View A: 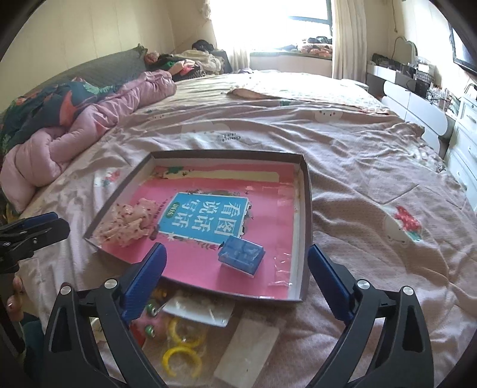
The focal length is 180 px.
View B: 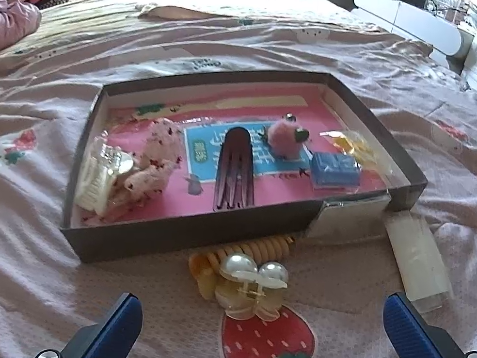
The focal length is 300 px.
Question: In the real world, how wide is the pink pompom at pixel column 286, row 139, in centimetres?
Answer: 3.8

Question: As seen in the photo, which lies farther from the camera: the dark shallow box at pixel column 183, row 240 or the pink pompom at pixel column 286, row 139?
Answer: pink pompom

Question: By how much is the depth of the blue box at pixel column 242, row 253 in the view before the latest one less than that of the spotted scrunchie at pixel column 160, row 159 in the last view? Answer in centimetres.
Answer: 4.2

